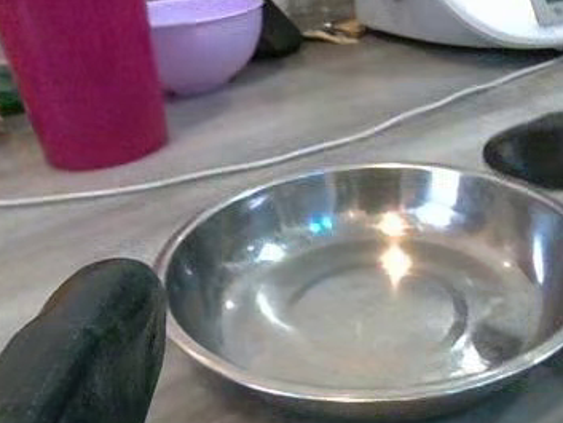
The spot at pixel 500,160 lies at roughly 262 mm from the camera.
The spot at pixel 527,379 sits 199 mm from the camera.
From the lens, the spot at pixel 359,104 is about 472 mm away.
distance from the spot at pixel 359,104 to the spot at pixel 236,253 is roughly 236 mm
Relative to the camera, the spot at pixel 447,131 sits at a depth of 410 mm.
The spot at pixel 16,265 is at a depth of 312 mm.
